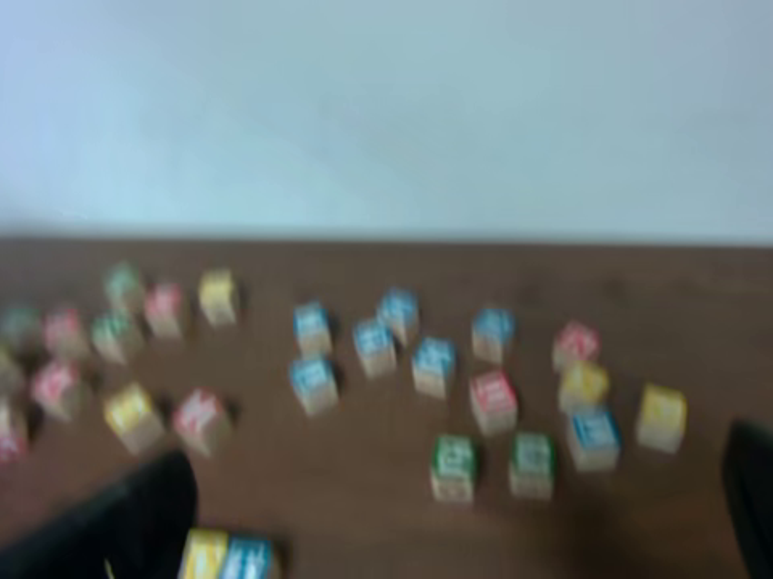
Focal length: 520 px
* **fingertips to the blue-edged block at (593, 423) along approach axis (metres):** 0.254
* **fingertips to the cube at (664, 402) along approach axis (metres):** 0.270
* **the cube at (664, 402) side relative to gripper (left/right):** right
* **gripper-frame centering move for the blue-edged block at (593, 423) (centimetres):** right: 11.6; down: 19.4
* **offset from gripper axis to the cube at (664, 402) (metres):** right: 0.176; down: 0.186
